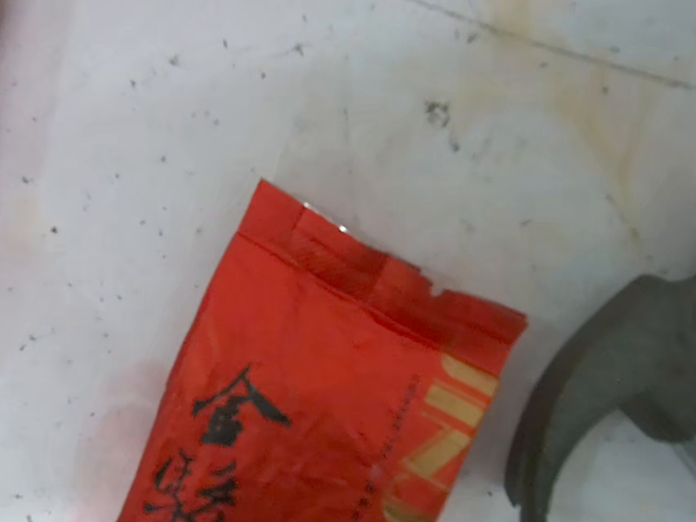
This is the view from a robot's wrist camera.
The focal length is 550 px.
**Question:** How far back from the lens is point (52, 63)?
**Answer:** 10.9 cm

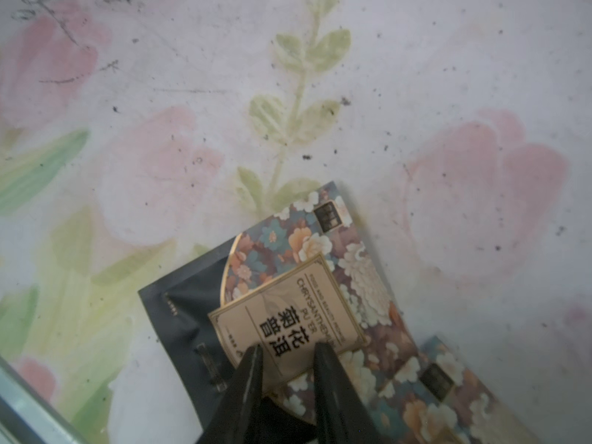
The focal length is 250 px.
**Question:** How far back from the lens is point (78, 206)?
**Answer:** 11.6 cm

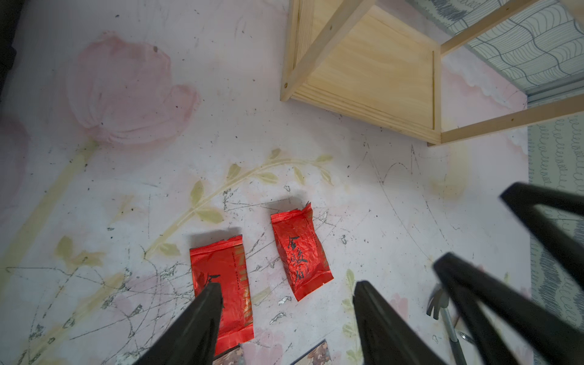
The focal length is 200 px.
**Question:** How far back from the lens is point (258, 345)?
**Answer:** 23.7 cm

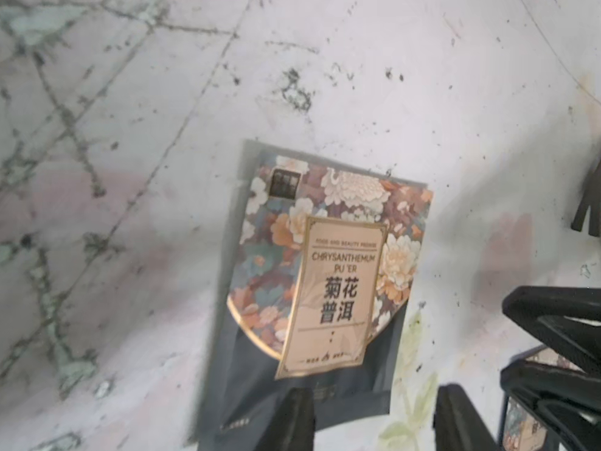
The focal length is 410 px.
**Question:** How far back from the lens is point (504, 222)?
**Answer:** 19.8 cm

